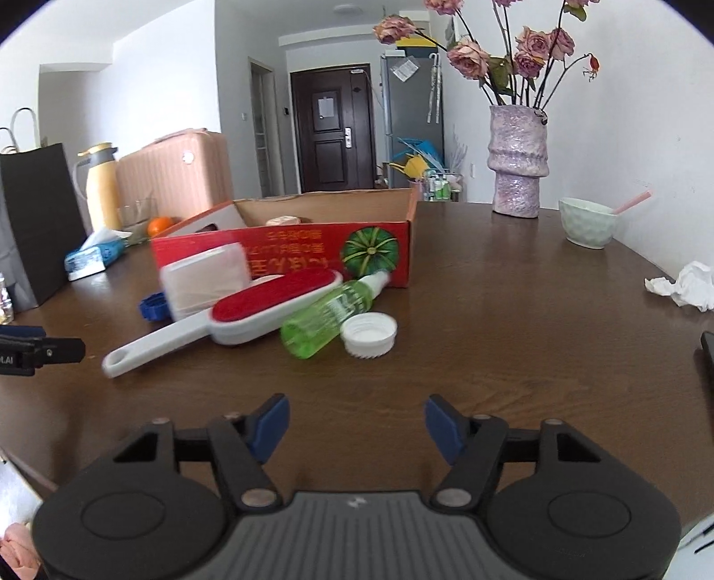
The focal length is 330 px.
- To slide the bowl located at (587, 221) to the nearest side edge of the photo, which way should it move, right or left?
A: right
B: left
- A
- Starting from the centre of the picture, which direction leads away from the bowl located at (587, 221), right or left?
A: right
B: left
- B
